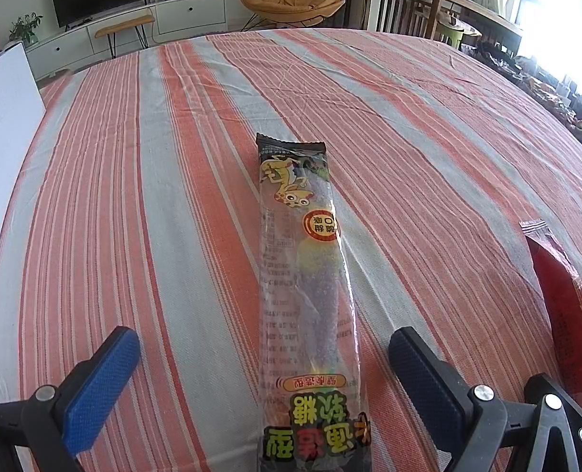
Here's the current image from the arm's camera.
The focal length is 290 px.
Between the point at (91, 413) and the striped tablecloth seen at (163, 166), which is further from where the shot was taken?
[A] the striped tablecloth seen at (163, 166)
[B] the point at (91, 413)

[A]

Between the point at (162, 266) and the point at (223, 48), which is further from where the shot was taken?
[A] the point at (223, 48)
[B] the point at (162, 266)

[A]

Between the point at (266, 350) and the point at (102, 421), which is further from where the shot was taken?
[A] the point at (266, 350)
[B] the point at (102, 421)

[A]

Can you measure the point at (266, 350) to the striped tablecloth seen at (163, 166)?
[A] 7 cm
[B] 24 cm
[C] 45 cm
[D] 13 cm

[D]

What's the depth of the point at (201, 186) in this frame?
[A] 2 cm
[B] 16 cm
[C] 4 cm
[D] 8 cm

[B]

